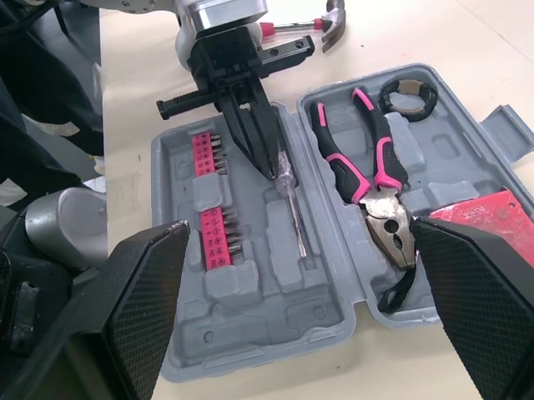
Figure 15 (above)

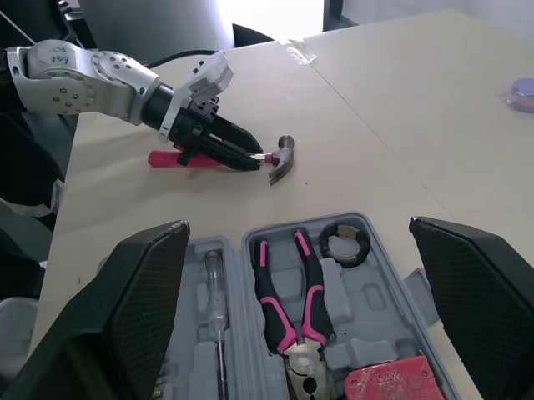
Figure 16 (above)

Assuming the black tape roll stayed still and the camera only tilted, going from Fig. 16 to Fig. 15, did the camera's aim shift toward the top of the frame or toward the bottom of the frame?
Toward the bottom of the frame
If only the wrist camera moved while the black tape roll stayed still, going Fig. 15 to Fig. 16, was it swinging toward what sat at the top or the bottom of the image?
The top
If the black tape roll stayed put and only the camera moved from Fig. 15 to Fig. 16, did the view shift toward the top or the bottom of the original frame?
The top
